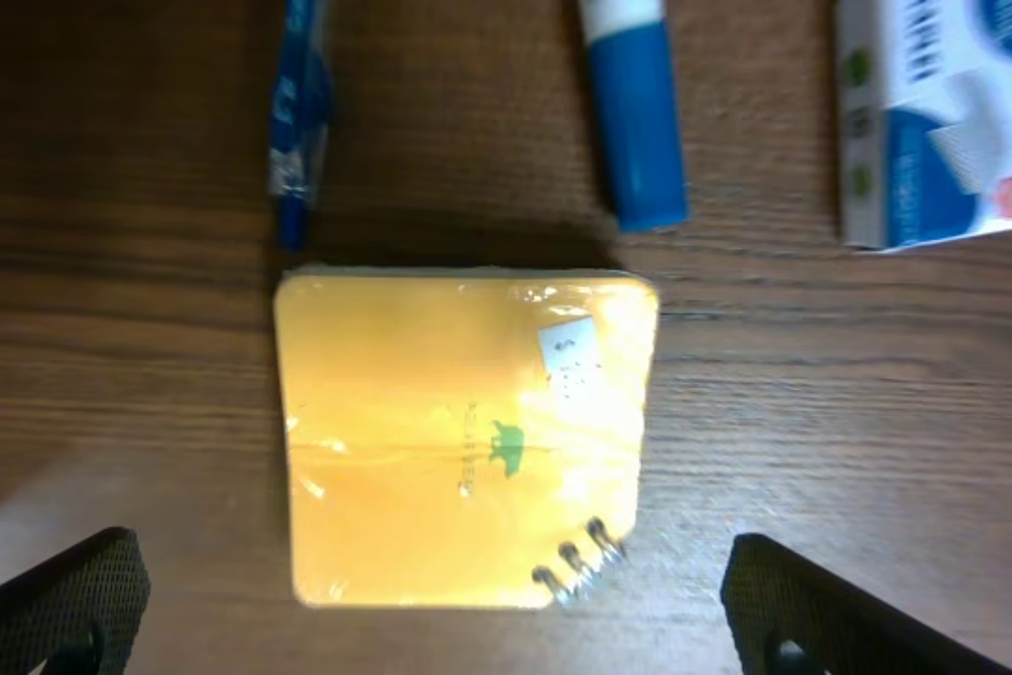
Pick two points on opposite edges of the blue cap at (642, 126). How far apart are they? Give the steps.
Actual size ≈ 1.4 cm
Endpoints: (603, 132), (677, 121)
Size in the image = √((677 − 603)² + (132 − 121)²) = 75 px
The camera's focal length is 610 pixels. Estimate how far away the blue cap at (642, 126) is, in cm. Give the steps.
Depth = focal length × actual size / size in the image = 610 × 1.4 / 75 = 11.4 cm
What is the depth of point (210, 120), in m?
0.133
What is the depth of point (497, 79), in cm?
13.1
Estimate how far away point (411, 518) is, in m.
0.140
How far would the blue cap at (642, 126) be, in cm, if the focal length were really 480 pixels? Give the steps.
Depth = focal length × actual size / size in the image = 480 × 1.4 / 75 = 9.0 cm
